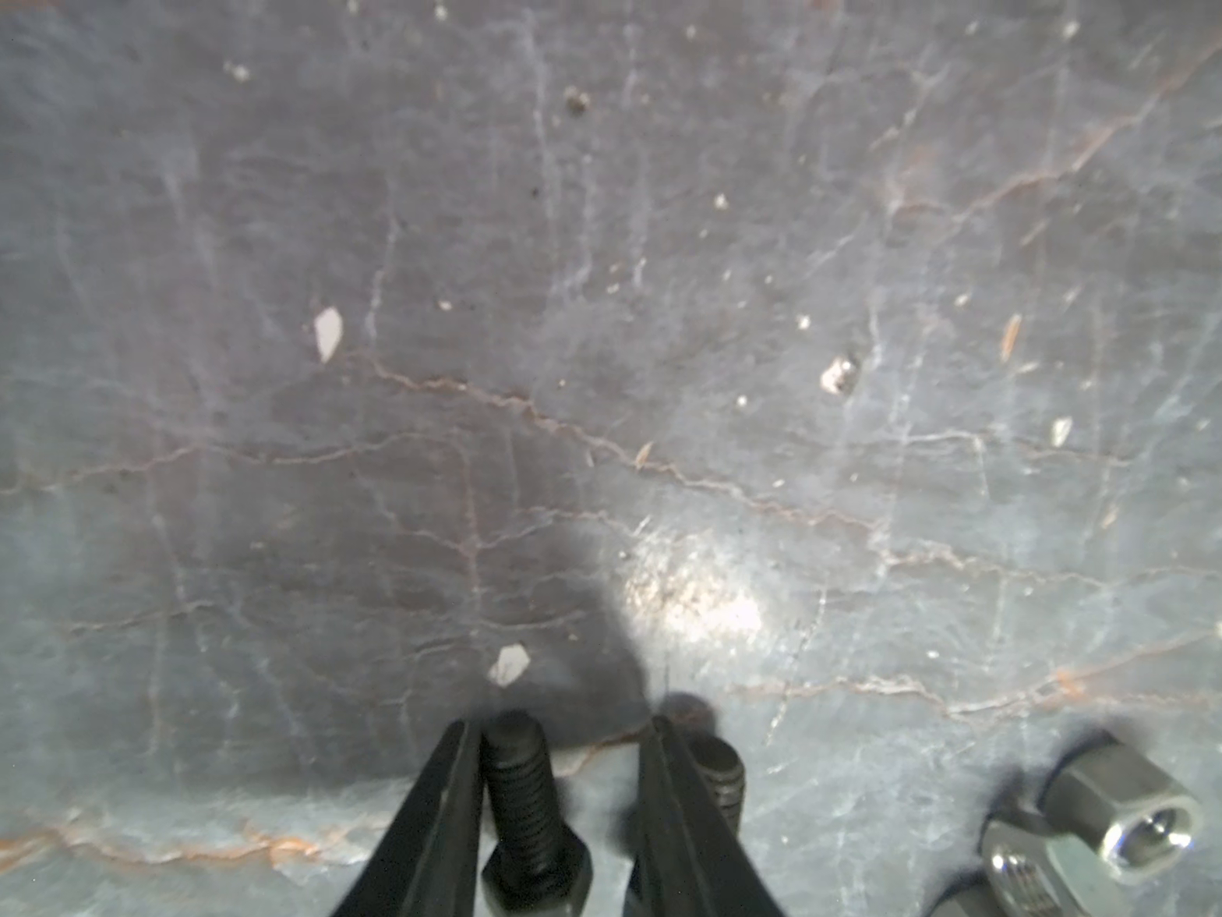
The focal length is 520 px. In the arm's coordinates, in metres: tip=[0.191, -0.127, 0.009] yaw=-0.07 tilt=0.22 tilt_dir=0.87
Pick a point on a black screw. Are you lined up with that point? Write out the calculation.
Black screw: at (517, 755)
Going straight down, the gripper lands at: (551, 754)
Gap right in the image ≈ -0.006 m
Gap up in the image ≈ 0.003 m
Image right, in the arm's axes = (cos(yaw), sin(yaw)) = (cos(-0.07), sin(-0.07)) = (0.998, -0.070)
Image up, in the arm's axes = (-sin(yaw), cos(yaw)) = (0.070, 0.998)
Move = gap right × image right + gap up × image up = -0.006 × (0.998, -0.070) + 0.003 × (0.070, 0.998) = (-0.006, 0.003) m
Goal = tip + move = (0.191, -0.127) + (-0.006, 0.003) = (0.185, -0.124) m
Length of the move = √((-0.006)² + 0.003²) = 0.007 m
Lined up (within 0.02 m)? 0.007 < 0.02, so yes
